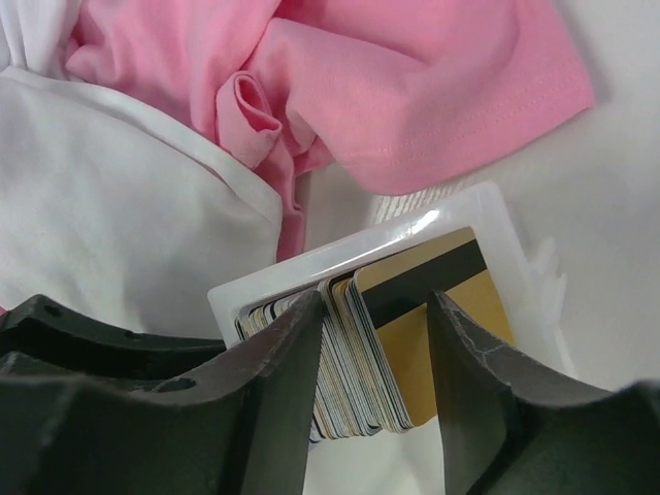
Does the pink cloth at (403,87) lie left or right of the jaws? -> From what I can see, right.
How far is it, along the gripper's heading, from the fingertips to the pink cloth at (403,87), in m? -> Close to 0.079 m.
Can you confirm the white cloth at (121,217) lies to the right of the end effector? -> no
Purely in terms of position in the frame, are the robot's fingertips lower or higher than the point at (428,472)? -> In the frame, the robot's fingertips appear higher than the point at (428,472).
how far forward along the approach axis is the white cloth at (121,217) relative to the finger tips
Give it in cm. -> That'd be 6.7 cm.
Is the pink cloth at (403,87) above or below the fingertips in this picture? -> The pink cloth at (403,87) appears above the fingertips in the picture.
